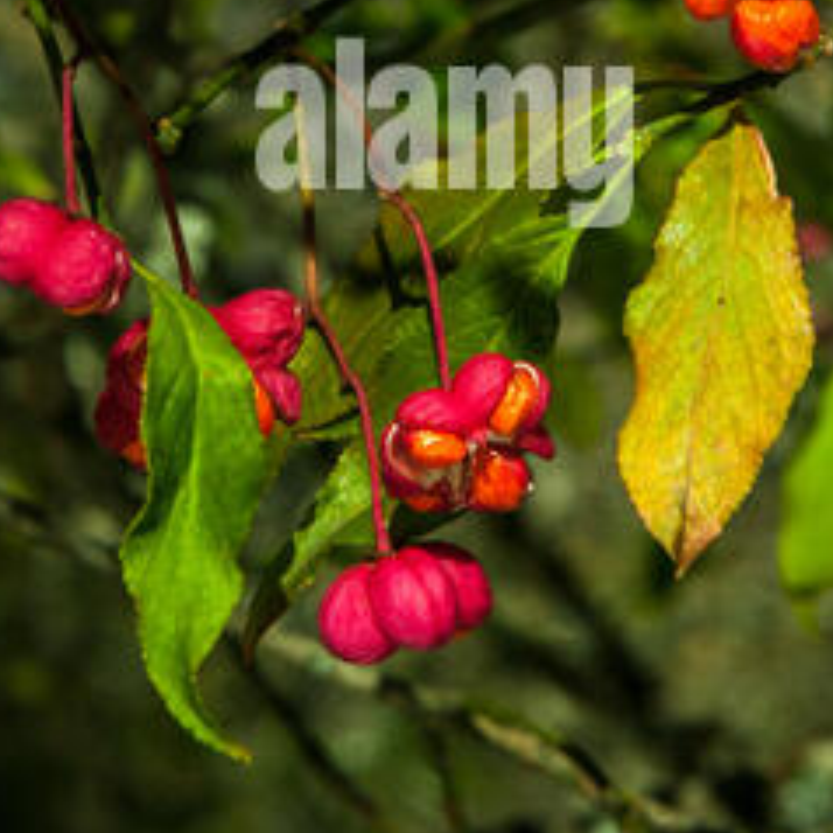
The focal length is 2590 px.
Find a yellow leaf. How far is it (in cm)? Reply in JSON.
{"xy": [712, 344], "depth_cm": 24.5}
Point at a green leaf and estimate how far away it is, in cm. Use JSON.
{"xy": [393, 327], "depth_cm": 26.1}
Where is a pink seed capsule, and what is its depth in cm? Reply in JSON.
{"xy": [414, 600], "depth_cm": 24.7}
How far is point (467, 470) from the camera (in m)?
0.248
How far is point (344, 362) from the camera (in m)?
0.254
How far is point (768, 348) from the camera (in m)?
0.243
